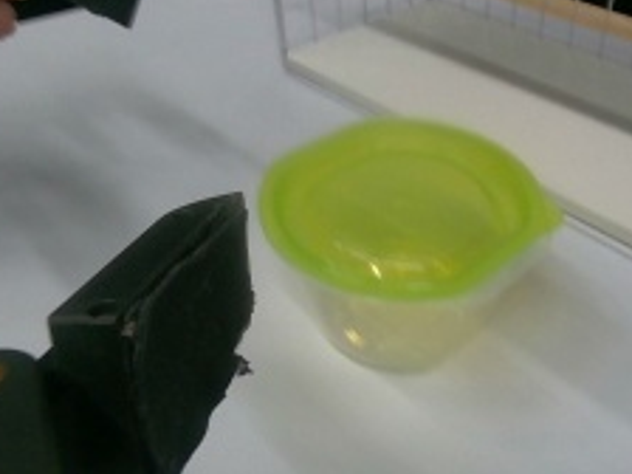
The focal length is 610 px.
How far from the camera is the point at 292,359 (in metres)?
0.256

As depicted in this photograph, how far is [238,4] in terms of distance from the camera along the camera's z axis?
1.780ft

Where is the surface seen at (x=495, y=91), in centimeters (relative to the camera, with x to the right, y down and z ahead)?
(11.4, -9.3, 37.4)

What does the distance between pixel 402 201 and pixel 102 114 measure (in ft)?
0.828

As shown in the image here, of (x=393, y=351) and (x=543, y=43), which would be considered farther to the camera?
(x=543, y=43)

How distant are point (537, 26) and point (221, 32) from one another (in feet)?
0.819

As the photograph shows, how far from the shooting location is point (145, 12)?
53.7cm

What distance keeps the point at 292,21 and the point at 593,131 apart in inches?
10.89

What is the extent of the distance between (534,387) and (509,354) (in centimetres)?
1.8

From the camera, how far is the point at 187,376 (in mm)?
80

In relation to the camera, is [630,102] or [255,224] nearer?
[255,224]

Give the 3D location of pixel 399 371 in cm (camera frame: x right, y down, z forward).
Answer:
(3.4, 5.3, 24.5)

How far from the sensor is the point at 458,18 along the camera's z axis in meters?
0.460

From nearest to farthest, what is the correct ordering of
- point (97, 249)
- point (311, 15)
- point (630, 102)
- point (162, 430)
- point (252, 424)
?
point (162, 430) → point (252, 424) → point (97, 249) → point (630, 102) → point (311, 15)

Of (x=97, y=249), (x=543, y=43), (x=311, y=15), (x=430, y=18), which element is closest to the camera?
(x=97, y=249)

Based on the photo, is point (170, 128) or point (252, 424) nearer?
point (252, 424)

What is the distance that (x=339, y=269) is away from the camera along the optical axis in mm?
207

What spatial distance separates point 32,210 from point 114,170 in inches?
1.79

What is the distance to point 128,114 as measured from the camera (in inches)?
16.22

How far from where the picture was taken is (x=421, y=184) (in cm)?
24.1

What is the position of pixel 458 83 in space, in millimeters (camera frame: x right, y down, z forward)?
(93, -100, 385)

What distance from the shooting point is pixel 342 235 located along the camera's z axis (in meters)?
0.227

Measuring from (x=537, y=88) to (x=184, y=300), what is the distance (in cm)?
34.8
